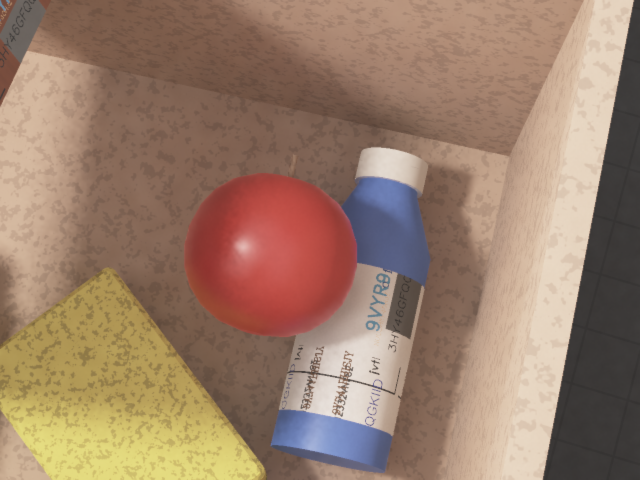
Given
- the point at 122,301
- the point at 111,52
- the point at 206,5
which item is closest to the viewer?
the point at 206,5

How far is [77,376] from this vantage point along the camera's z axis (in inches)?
23.88

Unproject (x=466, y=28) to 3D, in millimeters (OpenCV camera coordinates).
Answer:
(53, -77, 535)

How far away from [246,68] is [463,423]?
17.7 cm

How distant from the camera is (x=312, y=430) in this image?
59.3cm

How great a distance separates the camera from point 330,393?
0.596 meters

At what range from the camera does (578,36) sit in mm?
481

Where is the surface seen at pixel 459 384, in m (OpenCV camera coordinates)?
(0.061, 0.063, 0.646)

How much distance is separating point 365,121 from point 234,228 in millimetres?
131

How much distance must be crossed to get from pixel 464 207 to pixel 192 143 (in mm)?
127

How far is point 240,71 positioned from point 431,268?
0.122 m

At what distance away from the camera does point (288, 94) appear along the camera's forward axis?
655mm

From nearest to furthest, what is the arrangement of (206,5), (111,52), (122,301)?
1. (206,5)
2. (122,301)
3. (111,52)

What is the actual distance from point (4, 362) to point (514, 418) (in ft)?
0.855

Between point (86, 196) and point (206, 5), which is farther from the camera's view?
point (86, 196)

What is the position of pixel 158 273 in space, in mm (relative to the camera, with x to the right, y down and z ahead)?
(-72, 15, 656)

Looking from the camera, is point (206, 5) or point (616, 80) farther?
point (206, 5)

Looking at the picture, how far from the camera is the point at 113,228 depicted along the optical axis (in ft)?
2.166

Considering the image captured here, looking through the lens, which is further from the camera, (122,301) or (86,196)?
(86,196)

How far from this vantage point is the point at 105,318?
24.10 inches

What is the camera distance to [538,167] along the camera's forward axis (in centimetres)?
51.8

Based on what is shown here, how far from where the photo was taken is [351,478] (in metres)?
0.636

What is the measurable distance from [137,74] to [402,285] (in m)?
0.165
